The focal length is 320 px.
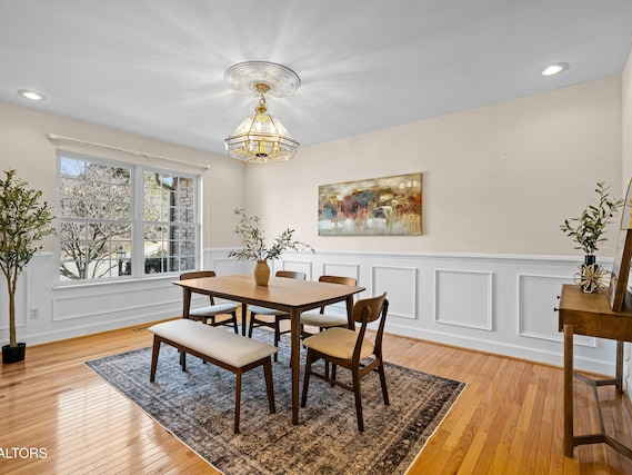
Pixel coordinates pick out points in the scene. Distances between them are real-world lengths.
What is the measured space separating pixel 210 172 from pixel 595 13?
4.66 m

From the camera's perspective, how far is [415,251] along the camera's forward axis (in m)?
3.98

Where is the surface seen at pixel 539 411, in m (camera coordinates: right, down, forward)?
(1.56, 1.21, 2.33)

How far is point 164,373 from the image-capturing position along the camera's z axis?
9.18 ft

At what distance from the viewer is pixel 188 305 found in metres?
3.00

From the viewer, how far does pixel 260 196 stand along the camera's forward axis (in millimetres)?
5543

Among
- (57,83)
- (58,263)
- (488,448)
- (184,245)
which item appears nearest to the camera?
(488,448)

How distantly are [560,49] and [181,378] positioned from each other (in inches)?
155

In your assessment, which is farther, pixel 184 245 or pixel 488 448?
pixel 184 245

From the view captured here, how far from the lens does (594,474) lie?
5.63 feet

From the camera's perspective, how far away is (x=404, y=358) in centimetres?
330

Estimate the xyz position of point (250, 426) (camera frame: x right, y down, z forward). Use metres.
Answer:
(-0.42, 1.21, 2.05)

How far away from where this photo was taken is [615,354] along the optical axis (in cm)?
288

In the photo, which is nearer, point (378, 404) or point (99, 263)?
point (378, 404)

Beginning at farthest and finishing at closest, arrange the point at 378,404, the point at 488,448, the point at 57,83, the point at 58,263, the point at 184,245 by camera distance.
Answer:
the point at 184,245
the point at 58,263
the point at 57,83
the point at 378,404
the point at 488,448

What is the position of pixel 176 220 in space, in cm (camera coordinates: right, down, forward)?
(-216, -26, 486)

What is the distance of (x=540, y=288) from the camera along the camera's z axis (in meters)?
3.22

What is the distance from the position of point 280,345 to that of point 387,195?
2265mm

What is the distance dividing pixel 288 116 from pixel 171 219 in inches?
97.1

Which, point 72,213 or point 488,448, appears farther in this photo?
point 72,213

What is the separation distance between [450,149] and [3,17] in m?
3.96

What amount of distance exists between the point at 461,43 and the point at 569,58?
957mm

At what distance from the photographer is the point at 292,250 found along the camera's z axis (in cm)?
512
